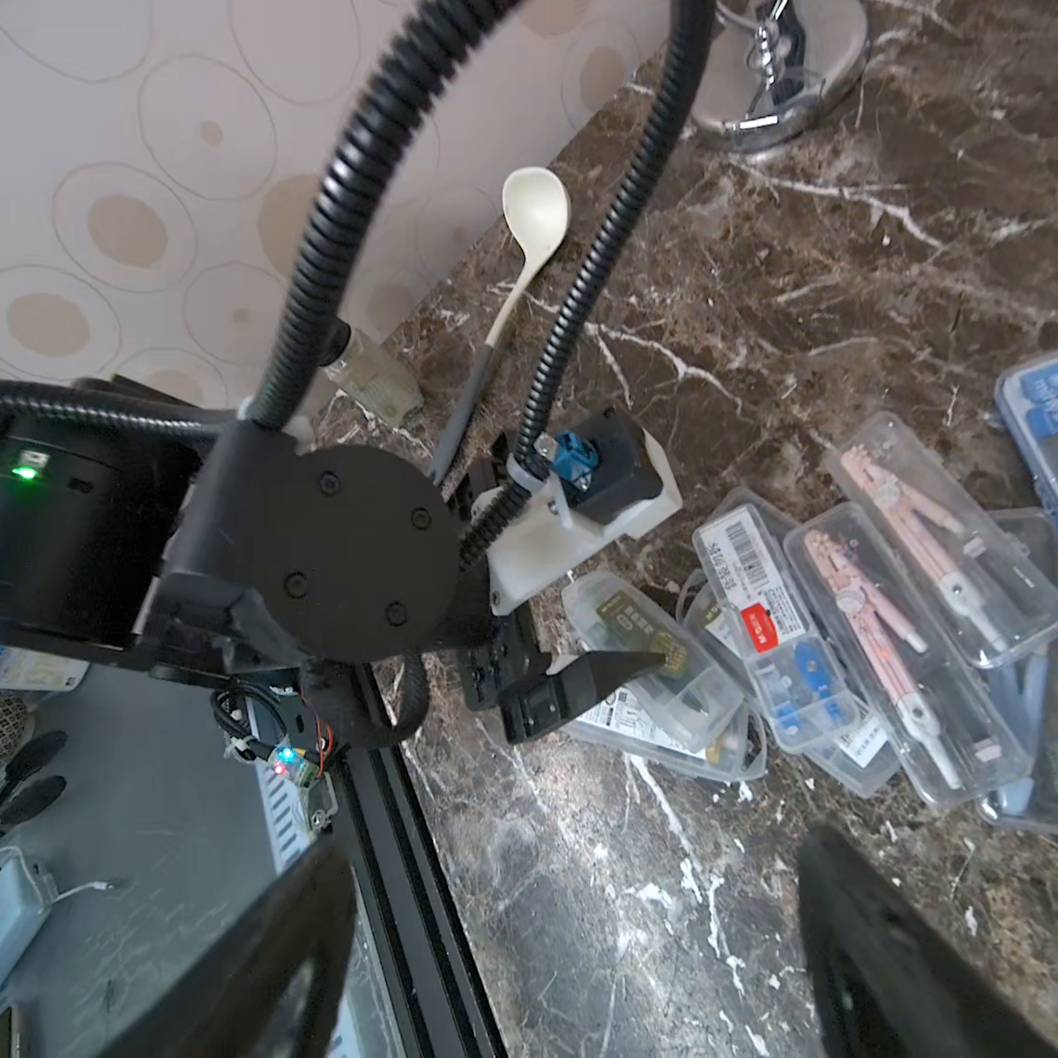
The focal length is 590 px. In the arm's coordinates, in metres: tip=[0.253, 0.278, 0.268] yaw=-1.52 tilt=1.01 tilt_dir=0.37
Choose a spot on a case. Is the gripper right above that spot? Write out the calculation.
Case: pixel (1000, 607)
Spot straight below the gripper: (800, 855)
Gap right in the picture ~ 0.106 m
Gap up in the picture ~ 0.094 m
Picture right, in the arm's axes = (cos(yaw), sin(yaw)) = (cos(-1.52), sin(-1.52)) = (0.051, -0.999)
Picture up, in the arm's axes = (-sin(yaw), cos(yaw)) = (0.999, 0.051)
Move = gap right * picture right + gap up * picture up = 0.106 * (0.051, -0.999) + 0.094 * (0.999, 0.051) = (0.099, -0.101) m
Target = tip + move = (0.253, 0.278) + (0.099, -0.101) = (0.352, 0.177) m
Distance to move = sqrt(0.099**2 + (-0.101)**2) = 0.141 m
Lined up (within 0.02 m)? 0.141 >= 0.02, so no
